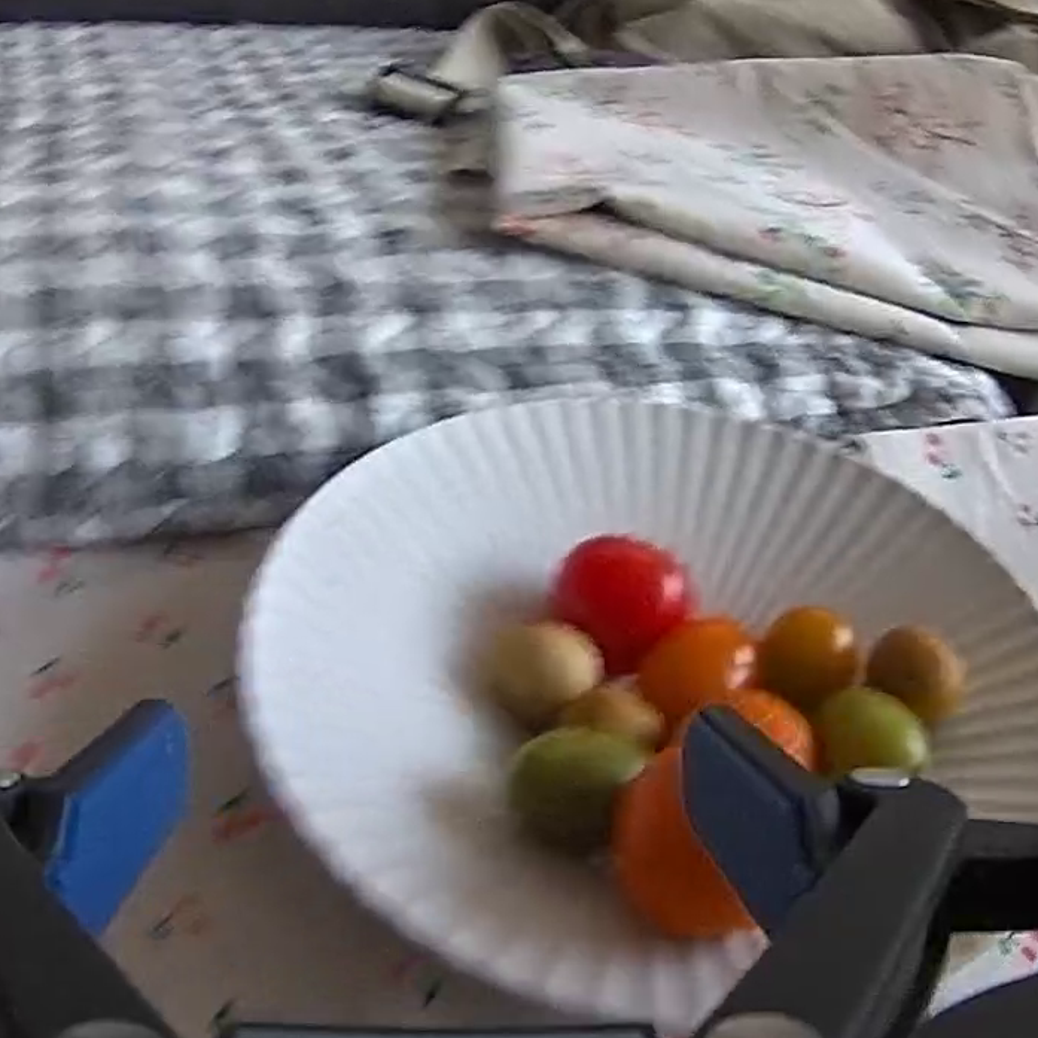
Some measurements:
The 3D distance between the red tomato at (618, 593) and the white ribbed plate at (437, 539) comes to 56mm.
Between the green fruit at (569, 775) and the white ribbed plate at (437, 539), the one that comes first in depth is the green fruit.
The green fruit at (569, 775) and the large orange at (669, 876) are 38mm apart.
The span of the red tomato at (618, 593) from edge to edge is 34mm.
